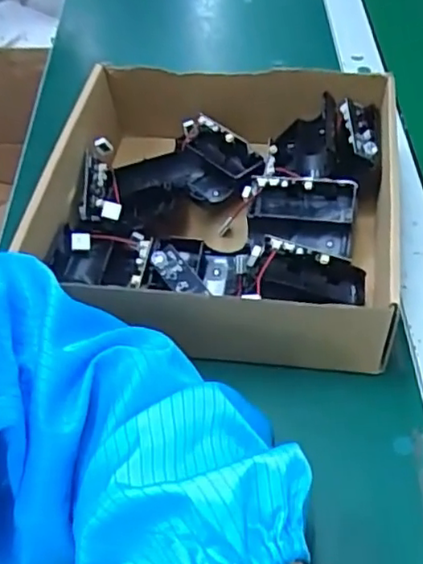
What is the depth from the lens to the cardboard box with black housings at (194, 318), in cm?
46.6
